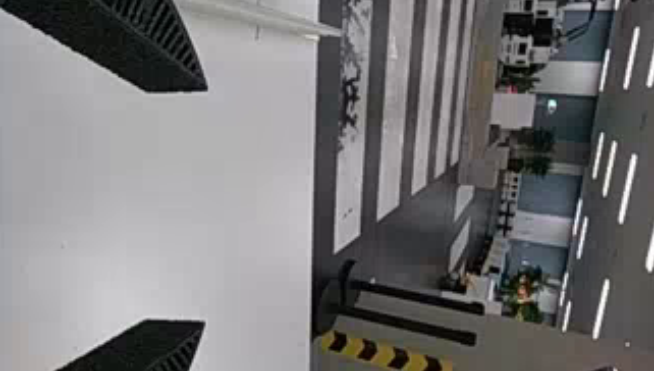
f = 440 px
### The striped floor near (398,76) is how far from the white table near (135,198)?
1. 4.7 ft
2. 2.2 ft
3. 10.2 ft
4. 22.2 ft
3. 10.2 ft

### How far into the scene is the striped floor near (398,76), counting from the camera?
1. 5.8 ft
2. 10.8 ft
2. 10.8 ft

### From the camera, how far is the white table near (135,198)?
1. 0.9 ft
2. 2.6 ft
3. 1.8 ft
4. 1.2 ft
4. 1.2 ft

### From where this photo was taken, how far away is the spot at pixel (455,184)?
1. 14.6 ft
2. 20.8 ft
2. 20.8 ft

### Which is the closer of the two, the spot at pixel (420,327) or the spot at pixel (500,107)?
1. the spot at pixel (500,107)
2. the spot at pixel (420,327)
2. the spot at pixel (420,327)

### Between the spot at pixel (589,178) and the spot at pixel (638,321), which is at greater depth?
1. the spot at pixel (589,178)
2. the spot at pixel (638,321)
1. the spot at pixel (589,178)

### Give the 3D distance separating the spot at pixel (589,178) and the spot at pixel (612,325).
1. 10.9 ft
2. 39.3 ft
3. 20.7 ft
3. 20.7 ft

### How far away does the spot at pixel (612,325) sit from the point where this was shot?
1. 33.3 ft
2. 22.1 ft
2. 22.1 ft

